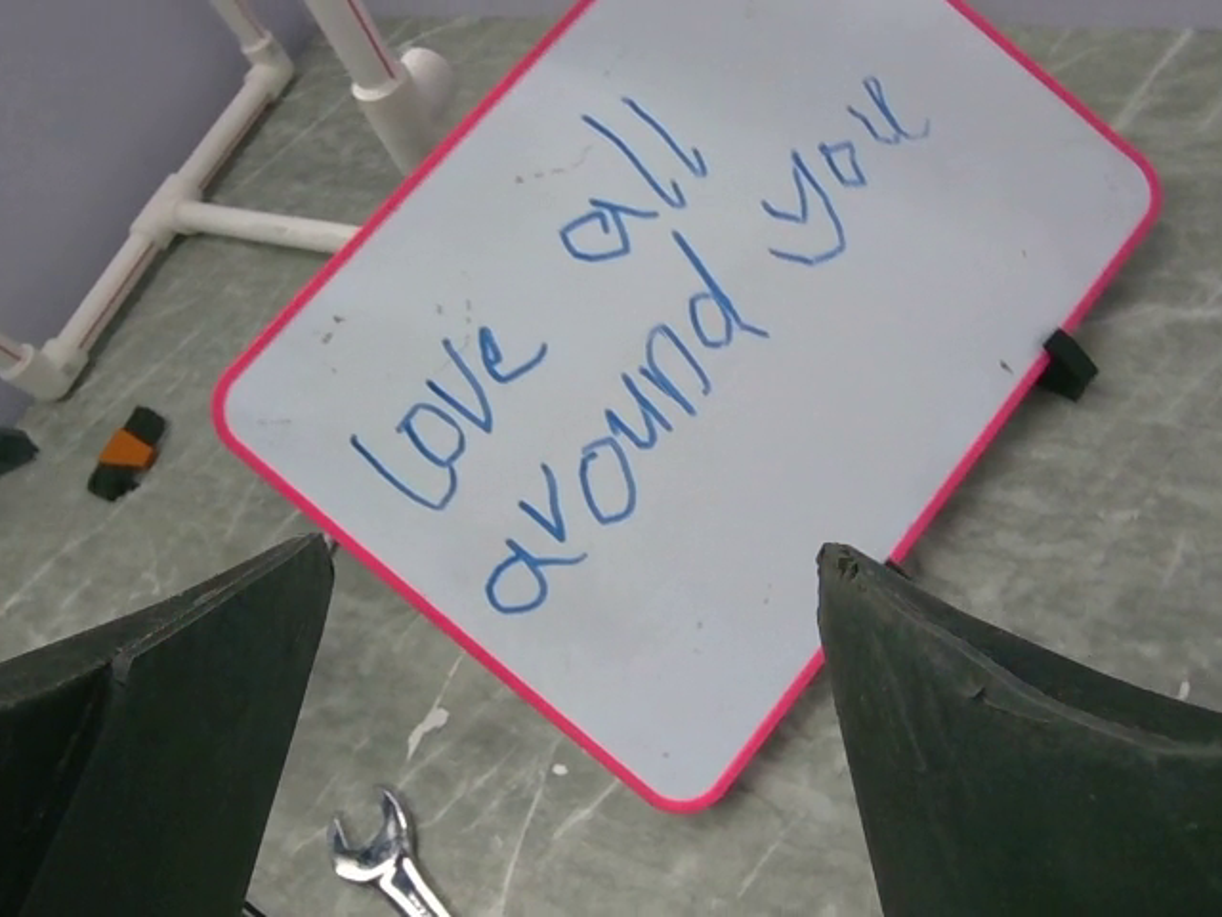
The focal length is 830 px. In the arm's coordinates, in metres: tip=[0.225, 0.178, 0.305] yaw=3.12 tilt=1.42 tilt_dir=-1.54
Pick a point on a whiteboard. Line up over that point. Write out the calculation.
Whiteboard: pixel (653, 363)
Where the gripper would land: (791, 799)
Gap right in the image ≈ -0.031 m
Gap up in the image ≈ 0.182 m
Image right, in the arm's axes = (cos(yaw), sin(yaw)) = (cos(3.12), sin(3.12)) = (-1.000, 0.022)
Image up, in the arm's axes = (-sin(yaw), cos(yaw)) = (-0.022, -1.000)
Move = gap right × image right + gap up × image up = -0.031 × (-1.000, 0.022) + 0.182 × (-0.022, -1.000) = (0.027, -0.183) m
Goal = tip + move = (0.225, 0.178) + (0.027, -0.183) = (0.252, -0.005) m
Distance to move = √(0.027² + (-0.183)²) = 0.185 m
Already lined up (within 0.02 m)? 0.185 ≥ 0.02, so no
